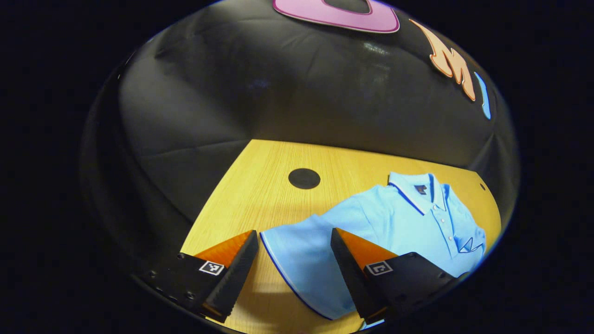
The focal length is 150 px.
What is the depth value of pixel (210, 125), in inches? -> Approx. 10.4 in.
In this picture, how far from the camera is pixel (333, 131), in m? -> Approx. 0.300 m.
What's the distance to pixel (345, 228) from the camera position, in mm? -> Approx. 164 mm.
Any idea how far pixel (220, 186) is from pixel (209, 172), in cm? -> Approx. 15.6 cm.
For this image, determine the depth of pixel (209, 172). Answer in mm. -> Approx. 326 mm.
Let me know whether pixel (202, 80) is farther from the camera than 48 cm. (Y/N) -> N.
